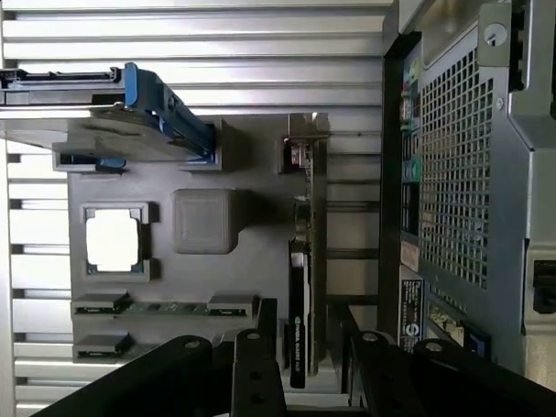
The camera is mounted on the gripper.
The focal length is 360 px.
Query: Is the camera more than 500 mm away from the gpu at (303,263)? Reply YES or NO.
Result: NO.
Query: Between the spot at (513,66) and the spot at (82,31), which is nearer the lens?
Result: spot at (513,66)
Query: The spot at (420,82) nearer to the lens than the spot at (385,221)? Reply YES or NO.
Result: YES.
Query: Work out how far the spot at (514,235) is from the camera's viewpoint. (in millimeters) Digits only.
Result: 137
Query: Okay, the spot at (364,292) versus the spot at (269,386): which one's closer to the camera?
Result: spot at (269,386)
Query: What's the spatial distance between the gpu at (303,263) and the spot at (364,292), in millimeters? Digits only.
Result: 105
